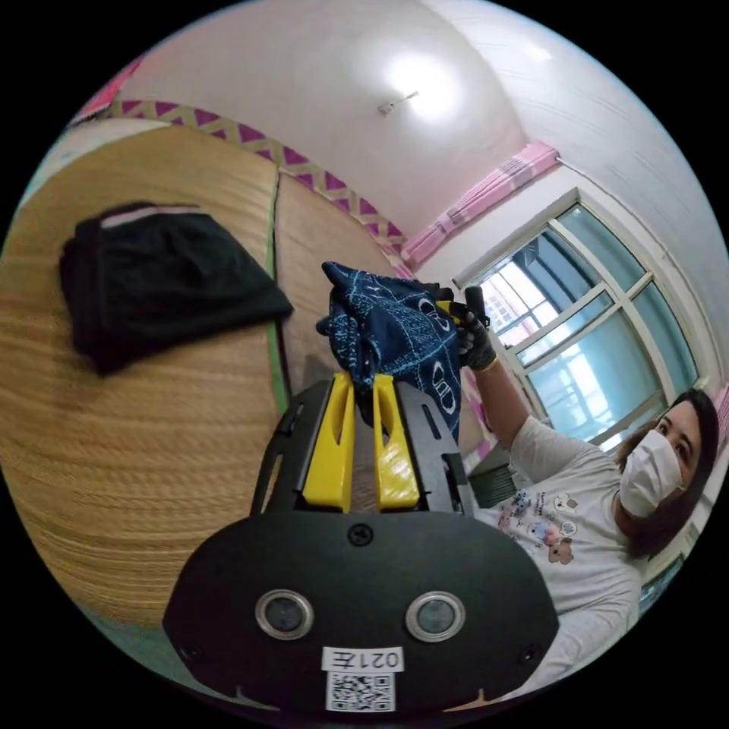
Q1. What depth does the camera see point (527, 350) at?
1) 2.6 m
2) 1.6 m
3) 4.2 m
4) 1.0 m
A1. 2

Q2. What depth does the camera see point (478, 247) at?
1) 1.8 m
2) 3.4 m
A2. 1

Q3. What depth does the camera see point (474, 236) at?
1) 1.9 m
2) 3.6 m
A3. 1

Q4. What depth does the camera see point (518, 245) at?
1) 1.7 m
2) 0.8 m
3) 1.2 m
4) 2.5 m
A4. 1

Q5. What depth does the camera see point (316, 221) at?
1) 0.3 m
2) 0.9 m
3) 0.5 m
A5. 2

